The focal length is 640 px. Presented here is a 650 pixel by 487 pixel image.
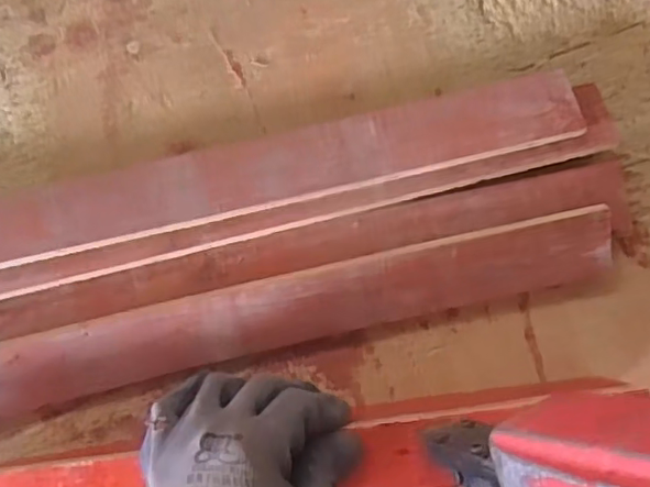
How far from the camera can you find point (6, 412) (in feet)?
1.365

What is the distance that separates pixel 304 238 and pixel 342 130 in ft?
0.251

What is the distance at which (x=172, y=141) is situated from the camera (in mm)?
443

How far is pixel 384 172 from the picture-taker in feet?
1.424

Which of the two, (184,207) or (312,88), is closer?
(184,207)

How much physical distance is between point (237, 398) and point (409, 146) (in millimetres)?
199

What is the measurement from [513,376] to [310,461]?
0.175 metres

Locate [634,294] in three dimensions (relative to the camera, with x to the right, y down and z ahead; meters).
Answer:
(0.219, 0.037, 0.472)

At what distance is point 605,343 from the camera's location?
468 mm

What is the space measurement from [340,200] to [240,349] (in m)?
0.120

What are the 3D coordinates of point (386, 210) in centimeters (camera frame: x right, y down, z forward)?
(4.1, -2.2, 44.1)

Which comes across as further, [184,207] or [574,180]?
[574,180]

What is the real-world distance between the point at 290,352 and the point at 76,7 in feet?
0.924

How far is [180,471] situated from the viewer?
0.340 metres

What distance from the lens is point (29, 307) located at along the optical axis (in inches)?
16.42

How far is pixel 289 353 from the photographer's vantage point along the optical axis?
443mm

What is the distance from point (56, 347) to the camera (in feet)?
1.307

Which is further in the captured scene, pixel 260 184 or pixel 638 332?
pixel 638 332

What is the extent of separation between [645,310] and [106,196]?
0.384 metres

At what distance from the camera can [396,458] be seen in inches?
15.29

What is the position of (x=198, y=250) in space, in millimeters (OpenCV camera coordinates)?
(-84, 4, 421)
